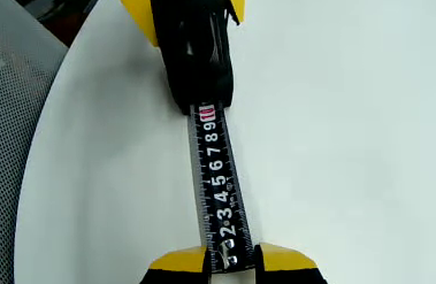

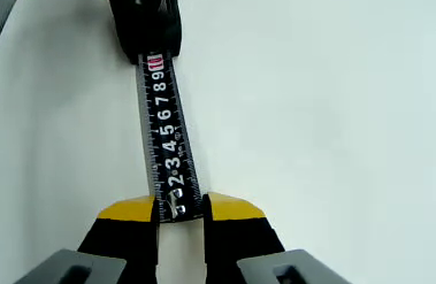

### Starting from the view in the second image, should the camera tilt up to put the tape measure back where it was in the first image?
Yes

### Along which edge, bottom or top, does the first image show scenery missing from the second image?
Top

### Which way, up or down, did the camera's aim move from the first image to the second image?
Down

